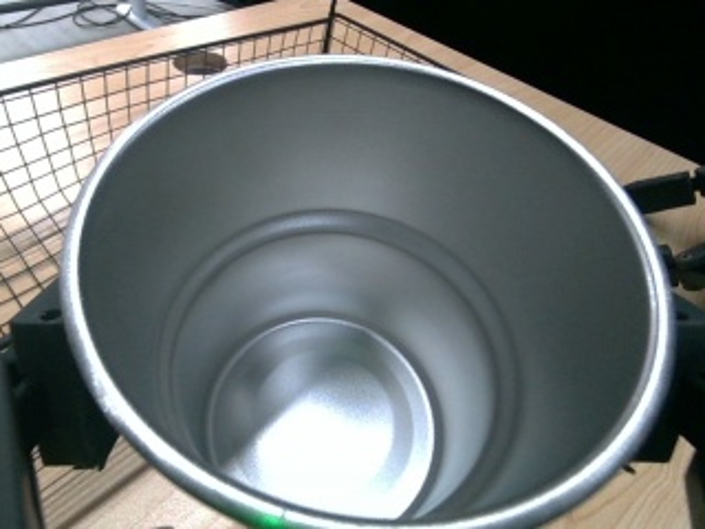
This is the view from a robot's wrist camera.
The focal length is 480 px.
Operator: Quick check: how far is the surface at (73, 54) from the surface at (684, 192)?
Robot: Straight line: 49.4cm.
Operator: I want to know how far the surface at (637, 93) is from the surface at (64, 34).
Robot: I get 192.6cm.
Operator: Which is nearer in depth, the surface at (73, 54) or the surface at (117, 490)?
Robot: The surface at (117, 490) is nearer.
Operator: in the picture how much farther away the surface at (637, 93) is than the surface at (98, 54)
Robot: Around 25.9cm, I think.
